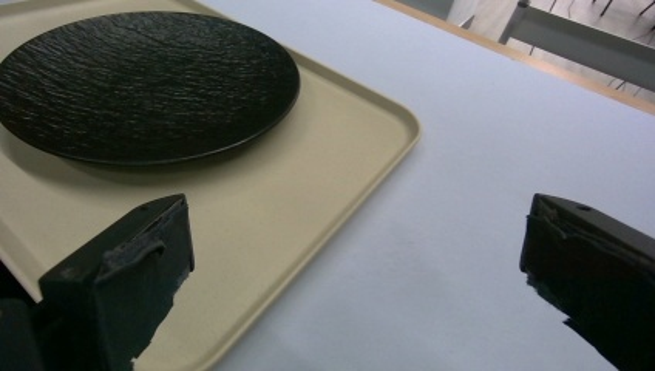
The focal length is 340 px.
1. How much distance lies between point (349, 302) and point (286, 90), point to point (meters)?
About 0.167 m.
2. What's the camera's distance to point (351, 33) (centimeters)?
About 40.9 cm.
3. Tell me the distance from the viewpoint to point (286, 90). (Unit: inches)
About 10.4 in.
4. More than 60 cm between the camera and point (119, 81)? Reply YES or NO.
NO.
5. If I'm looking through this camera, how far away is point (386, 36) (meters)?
About 0.418 m.
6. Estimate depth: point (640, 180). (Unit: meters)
About 0.305 m.
